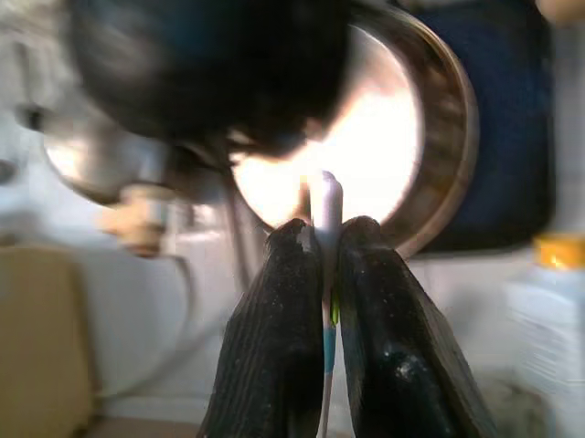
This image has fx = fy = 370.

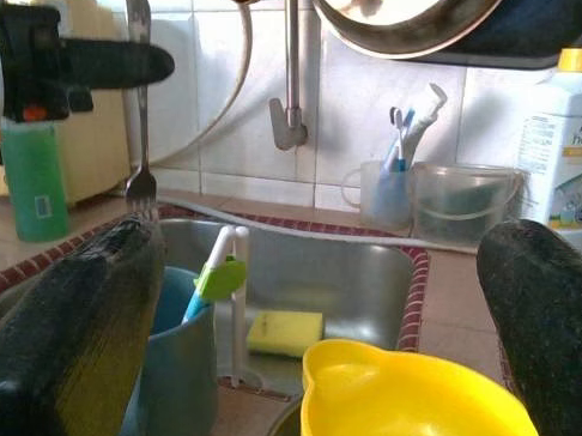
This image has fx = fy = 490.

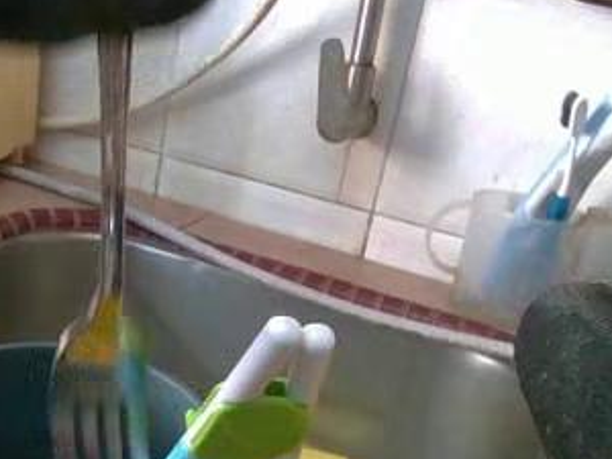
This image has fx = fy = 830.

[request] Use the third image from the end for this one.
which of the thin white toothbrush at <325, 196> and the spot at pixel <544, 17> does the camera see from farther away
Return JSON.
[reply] {"estimate": "spot at pixel <544, 17>"}
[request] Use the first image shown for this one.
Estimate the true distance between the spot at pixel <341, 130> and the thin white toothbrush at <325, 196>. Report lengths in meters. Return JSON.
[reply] {"estimate_m": 0.273}
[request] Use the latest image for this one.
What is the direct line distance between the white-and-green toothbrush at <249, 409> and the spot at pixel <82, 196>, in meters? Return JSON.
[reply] {"estimate_m": 0.516}
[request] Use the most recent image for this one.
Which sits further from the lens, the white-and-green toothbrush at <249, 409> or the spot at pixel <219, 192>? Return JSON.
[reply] {"estimate": "spot at pixel <219, 192>"}
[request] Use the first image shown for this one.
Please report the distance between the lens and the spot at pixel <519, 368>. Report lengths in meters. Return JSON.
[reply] {"estimate_m": 0.397}
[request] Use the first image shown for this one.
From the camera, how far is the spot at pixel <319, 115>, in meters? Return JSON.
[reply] {"estimate_m": 0.355}
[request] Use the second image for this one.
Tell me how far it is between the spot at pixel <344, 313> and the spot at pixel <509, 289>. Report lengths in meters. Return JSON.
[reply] {"estimate_m": 0.579}
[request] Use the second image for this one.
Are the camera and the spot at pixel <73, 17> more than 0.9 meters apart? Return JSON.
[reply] {"estimate": false}
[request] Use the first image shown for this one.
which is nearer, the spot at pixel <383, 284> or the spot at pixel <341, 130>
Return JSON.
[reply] {"estimate": "spot at pixel <383, 284>"}
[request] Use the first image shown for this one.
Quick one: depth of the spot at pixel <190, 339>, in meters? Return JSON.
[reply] {"estimate_m": 0.517}
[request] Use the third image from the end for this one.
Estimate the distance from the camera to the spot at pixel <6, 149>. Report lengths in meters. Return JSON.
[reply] {"estimate_m": 0.602}
